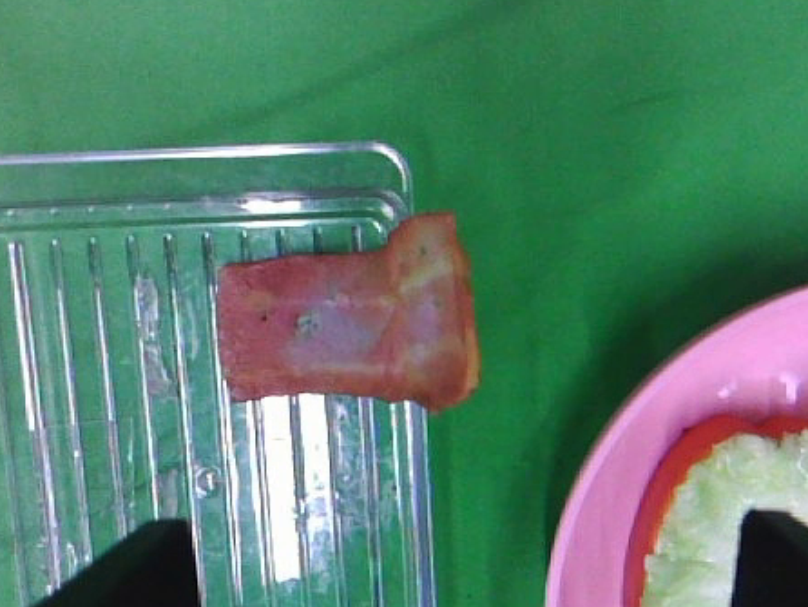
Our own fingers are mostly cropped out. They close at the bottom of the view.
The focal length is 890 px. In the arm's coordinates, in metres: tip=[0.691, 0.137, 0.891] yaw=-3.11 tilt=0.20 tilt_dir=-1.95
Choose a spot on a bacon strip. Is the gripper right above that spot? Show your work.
Bacon strip: at (365, 345)
Spot straight below the gripper: (426, 412)
Gap right in the picture ≈ -0.015 m
Gap up in the picture ≈ 0.003 m
Picture right, in the arm's axes = (cos(yaw), sin(yaw)) = (cos(-3.11), sin(-3.11)) = (-1.000, -0.032)
Picture up, in the arm's axes = (-sin(yaw), cos(yaw)) = (0.032, -1.000)
Move = gap right · picture right + gap up · picture up = -0.015 · (-1.000, -0.032) + 0.003 · (0.032, -1.000) = (0.015, -0.003) m
Goal = tip + move = (0.691, 0.137) + (0.015, -0.003) = (0.706, 0.134) m
Length of the move = √(0.015² + (-0.003)²) = 0.015 m
Lined up (within 0.02 m)? 0.015 < 0.02, so yes
